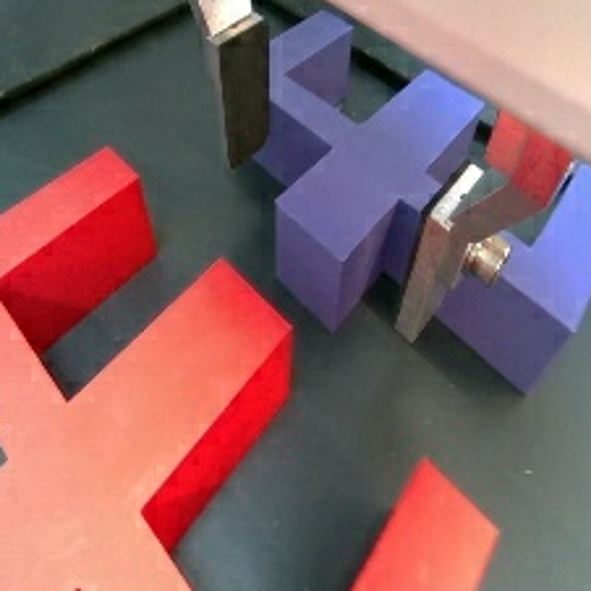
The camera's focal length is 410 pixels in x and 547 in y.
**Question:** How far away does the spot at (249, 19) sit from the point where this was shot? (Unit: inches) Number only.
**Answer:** 6

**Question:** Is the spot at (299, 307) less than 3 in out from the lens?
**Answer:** no

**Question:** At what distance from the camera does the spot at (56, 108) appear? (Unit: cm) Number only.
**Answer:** 21

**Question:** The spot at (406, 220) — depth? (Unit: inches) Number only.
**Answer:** 6

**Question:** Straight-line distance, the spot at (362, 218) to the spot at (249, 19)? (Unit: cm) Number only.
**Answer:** 7

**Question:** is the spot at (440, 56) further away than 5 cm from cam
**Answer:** yes

